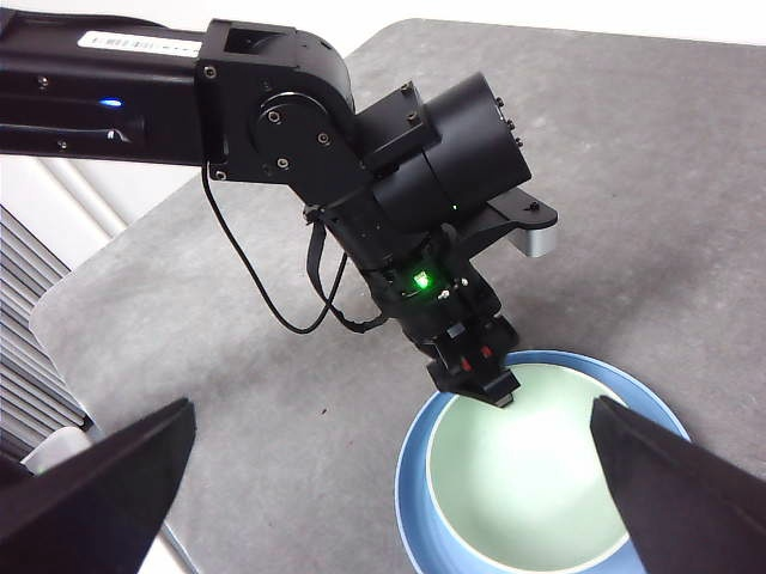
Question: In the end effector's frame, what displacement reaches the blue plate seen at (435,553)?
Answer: 2.8 centimeters right, 22.8 centimeters down, 17.0 centimeters forward

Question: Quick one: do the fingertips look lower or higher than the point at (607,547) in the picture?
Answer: higher

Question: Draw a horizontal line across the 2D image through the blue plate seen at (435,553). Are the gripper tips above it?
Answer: yes

